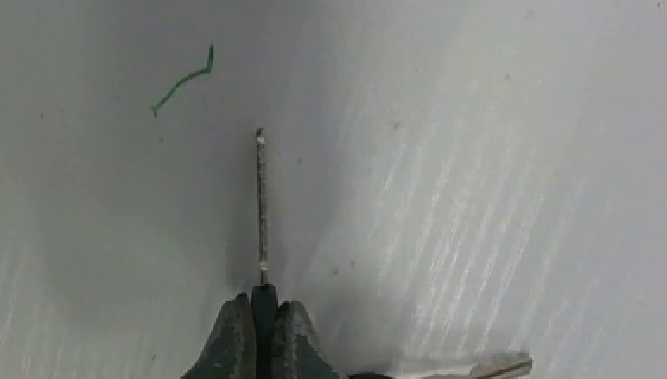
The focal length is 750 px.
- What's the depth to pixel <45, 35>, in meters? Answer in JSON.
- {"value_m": 0.135}
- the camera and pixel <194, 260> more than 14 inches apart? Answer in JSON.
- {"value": false}
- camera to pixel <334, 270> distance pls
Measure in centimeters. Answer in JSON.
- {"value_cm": 15.9}
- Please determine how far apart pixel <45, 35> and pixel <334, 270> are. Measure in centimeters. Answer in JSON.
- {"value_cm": 7.4}
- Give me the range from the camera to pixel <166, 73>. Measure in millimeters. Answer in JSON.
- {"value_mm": 141}
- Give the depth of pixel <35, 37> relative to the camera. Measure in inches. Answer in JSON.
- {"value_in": 5.3}
